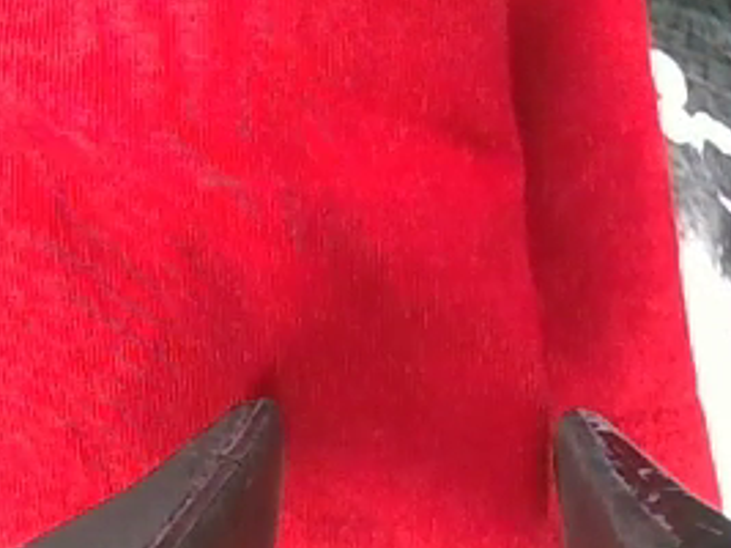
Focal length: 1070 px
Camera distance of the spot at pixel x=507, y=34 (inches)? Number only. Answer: 5.8
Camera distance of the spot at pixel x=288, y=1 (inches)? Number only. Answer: 5.7
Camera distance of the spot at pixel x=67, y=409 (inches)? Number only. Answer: 5.8
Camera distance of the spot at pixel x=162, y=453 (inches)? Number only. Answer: 5.8
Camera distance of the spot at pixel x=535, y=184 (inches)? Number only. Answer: 5.9
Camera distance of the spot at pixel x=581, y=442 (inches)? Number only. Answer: 5.3
